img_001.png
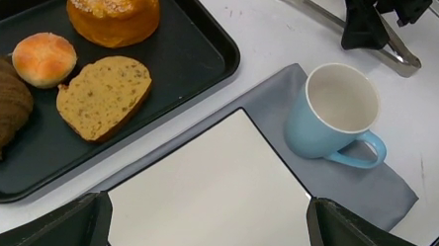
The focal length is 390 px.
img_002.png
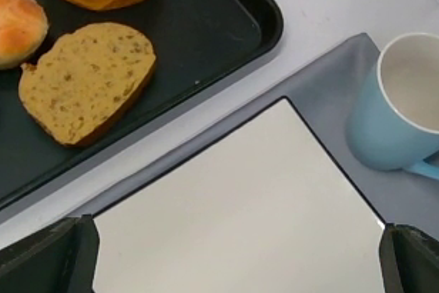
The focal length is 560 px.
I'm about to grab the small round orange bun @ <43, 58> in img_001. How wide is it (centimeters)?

Probably around 6.6 cm.

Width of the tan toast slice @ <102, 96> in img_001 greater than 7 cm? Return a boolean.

True

